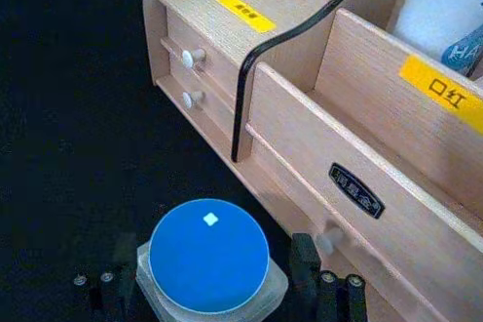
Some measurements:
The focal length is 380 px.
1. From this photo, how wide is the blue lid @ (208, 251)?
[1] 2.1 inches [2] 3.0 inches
1
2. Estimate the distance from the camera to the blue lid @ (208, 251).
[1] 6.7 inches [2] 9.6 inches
1
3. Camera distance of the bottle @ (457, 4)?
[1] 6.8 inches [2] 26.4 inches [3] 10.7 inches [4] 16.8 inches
1
